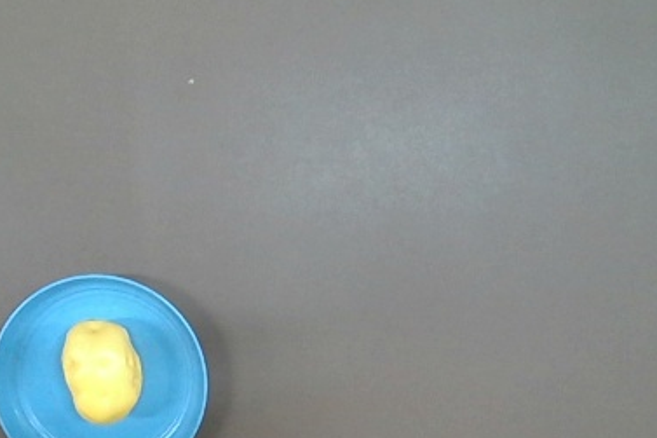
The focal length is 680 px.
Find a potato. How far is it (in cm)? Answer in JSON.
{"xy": [101, 374], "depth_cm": 58.2}
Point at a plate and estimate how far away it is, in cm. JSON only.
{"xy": [161, 423], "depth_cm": 62.4}
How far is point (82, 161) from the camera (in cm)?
60.7
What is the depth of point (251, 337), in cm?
62.6
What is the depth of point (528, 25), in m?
0.59
